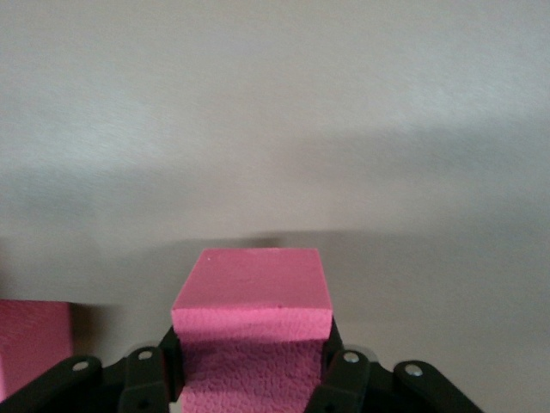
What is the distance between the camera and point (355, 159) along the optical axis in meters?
0.214

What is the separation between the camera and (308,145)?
212 millimetres

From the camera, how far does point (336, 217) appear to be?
0.725 ft

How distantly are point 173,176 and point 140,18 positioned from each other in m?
0.095

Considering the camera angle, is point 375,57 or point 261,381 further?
point 375,57

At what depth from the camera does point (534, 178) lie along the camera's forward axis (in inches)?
8.52

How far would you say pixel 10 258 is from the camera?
226mm

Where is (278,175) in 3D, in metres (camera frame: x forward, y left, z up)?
(0.215, 0.000, 0.022)

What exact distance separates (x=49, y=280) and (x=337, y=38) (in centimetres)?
24.8

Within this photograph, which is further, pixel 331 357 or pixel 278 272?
pixel 278 272

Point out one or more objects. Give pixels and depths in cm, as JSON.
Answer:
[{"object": "pink block", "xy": [253, 297], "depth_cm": 12.9}]

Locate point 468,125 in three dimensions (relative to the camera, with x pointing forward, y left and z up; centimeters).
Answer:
(21.0, -12.1, 5.4)

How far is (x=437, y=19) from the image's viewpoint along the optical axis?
198 millimetres

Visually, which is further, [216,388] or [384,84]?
[384,84]

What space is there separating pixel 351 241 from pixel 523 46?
158mm

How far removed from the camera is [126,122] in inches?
8.20

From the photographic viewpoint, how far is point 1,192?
8.52 inches

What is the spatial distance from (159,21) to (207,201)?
0.368ft
